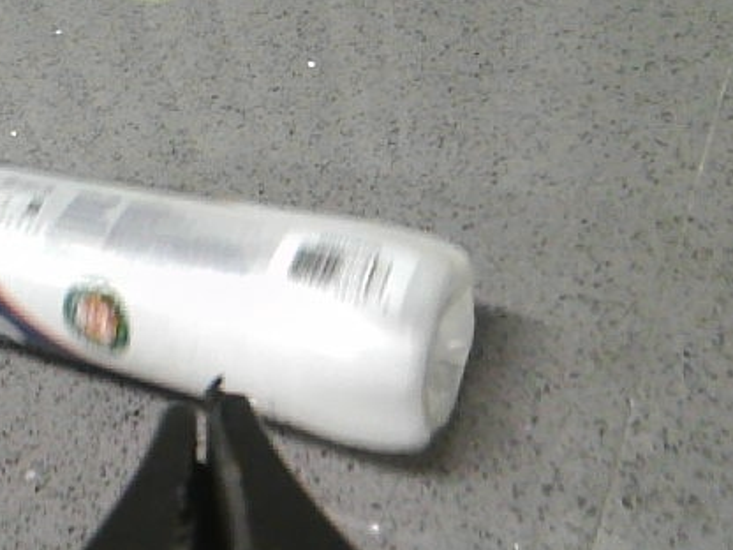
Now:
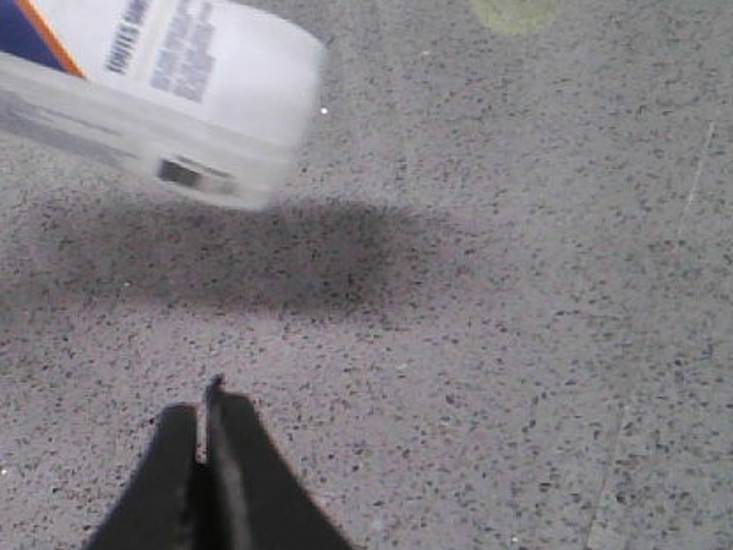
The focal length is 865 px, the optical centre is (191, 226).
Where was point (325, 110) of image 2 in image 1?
[311, 63]
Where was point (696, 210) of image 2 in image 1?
[707, 182]
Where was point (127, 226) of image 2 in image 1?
hidden
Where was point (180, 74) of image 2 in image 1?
moved
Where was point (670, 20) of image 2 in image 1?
out of view
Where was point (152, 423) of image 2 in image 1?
[138, 417]
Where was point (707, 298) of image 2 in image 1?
[718, 282]
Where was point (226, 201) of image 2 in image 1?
moved
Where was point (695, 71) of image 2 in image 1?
[704, 22]
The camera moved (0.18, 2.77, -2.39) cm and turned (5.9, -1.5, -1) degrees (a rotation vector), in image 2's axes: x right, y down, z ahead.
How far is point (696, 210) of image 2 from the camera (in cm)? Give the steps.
In image 1: (707, 182)
Lens distortion: small
Corrected for the turn = (707, 182) rotated by (-5.9, 1.5, 1) degrees = (738, 281)
Parallax in y = 281 - 210 = 71 px
Pixels from centre = 281 - 226 = 55 px
Depth = (focal length × move down - pixels from centre × move ahead) / parallax = (865 × 2.77 - 55 × (-2.39)) / 71 = (2396.05 - (-131.45)) / 71 = 2527.5 / 71 = 35.6 cm
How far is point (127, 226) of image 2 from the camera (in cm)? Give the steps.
In image 1: hidden, so can't triangulate
Estimated depth ≈ 46.5 cm
